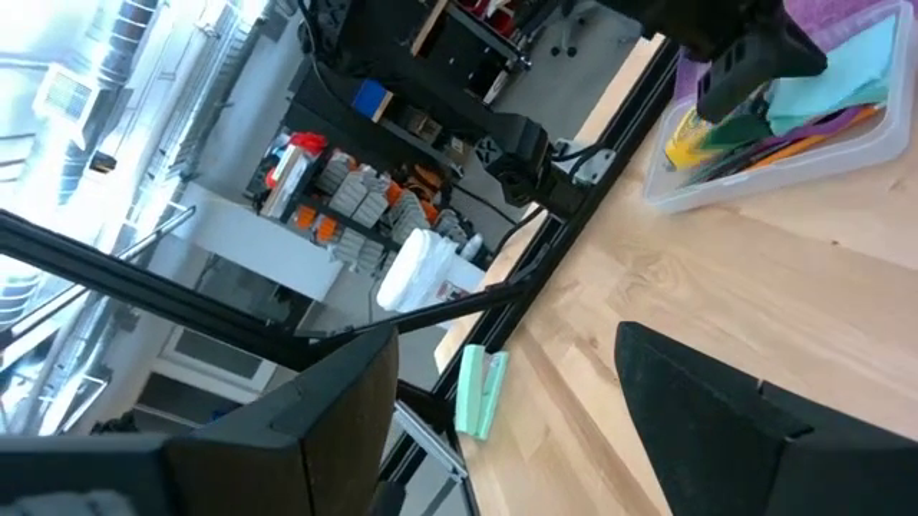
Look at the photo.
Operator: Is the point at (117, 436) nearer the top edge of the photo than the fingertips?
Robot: no
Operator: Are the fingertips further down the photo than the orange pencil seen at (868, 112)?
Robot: yes
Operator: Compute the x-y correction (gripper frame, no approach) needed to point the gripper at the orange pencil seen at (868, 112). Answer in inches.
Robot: right by 11.3; up by 1.5
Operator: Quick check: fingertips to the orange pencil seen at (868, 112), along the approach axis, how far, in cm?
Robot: 25.8
